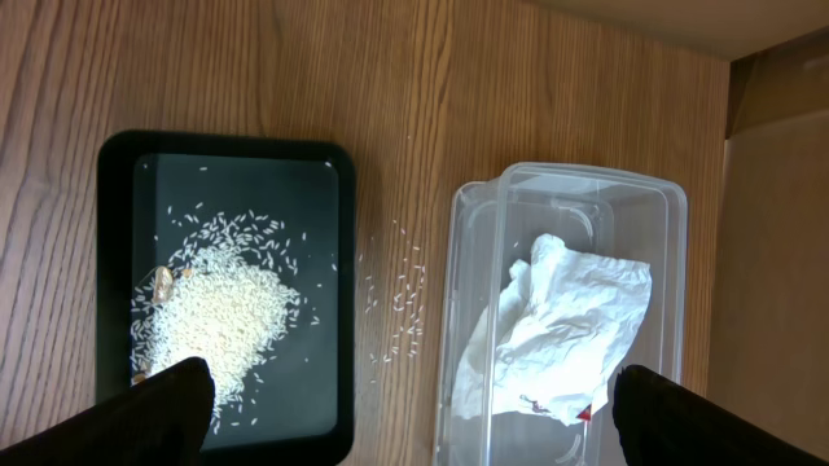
How far do I need to slide sideways to line up with the black tray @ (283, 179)? Answer in a sentence. Compared with the fingertips, the black tray sits off to the side by 4.7 inches left.
What's the remaining forward stroke to the black tray? Answer in a sentence. Along where the gripper points, the separation between its tips and the black tray is 11.3 inches.
